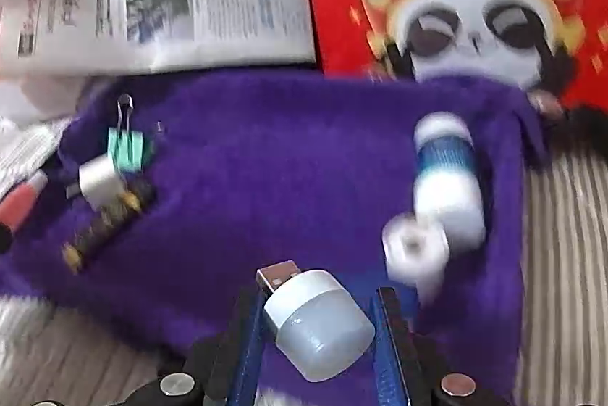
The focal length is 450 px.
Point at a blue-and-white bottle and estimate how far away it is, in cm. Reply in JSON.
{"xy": [445, 171], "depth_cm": 22.5}
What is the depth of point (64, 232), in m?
0.28
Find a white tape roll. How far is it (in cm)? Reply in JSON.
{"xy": [414, 248], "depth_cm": 19.9}
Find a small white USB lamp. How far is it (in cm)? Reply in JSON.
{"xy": [320, 324], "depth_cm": 10.6}
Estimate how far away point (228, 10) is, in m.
0.32
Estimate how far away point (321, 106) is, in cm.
31.8
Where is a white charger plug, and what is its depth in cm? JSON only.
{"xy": [100, 181], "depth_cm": 28.2}
